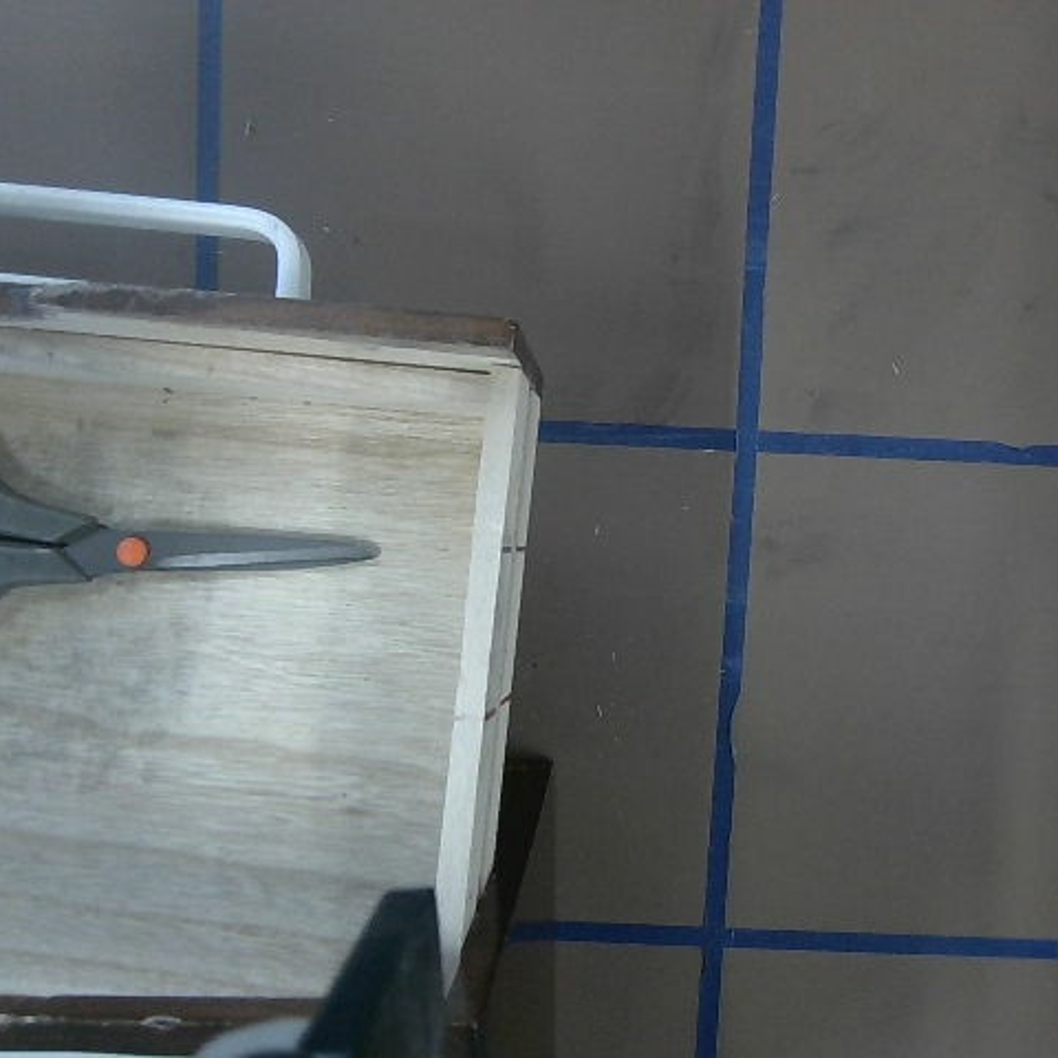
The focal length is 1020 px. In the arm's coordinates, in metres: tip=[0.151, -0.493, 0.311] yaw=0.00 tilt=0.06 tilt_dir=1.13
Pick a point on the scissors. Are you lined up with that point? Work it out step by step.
Scissors: pixel (18, 541)
Where the gripper would land: (683, 621)
Error right in the image ≈ -0.229 m
Error up in the image ≈ 0.050 m
Image right, in the arm's axes = (cos(yaw), sin(yaw)) = (cos(0.00), sin(0.00)) = (1.000, 0.000)
Image up, in the arm's axes = (-sin(yaw), cos(yaw)) = (0.000, 1.000)
Move = error right × image right + error up × image up = -0.229 × (1.000, 0.000) + 0.050 × (0.000, 1.000) = (-0.229, 0.050) m
Goal = tip + move = (0.151, -0.493) + (-0.229, 0.050) = (-0.078, -0.443) m
Length of the move = √((-0.229)² + 0.050²) = 0.234 m
Lined up (within 0.02 m)? 0.234 ≥ 0.02, so no
